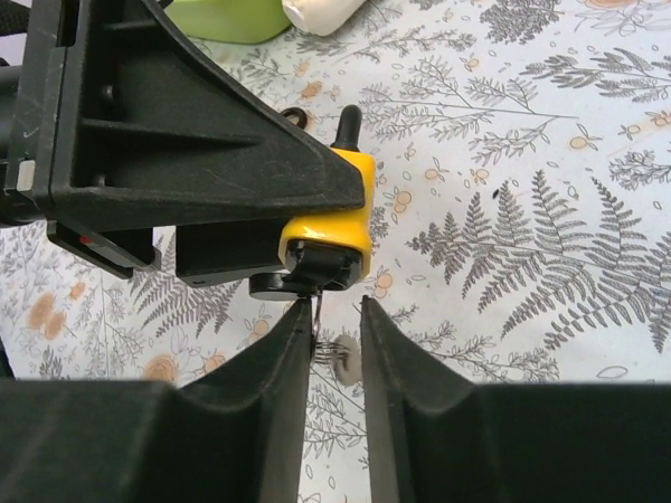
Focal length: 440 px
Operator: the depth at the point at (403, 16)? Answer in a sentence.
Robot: From the lens, the point at (403, 16) is about 0.381m away.
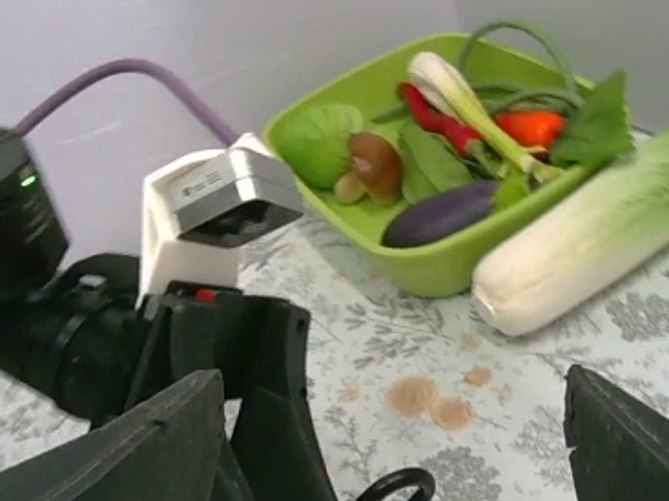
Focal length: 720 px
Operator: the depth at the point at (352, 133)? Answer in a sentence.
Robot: From the lens, the point at (352, 133) is about 0.760m away.
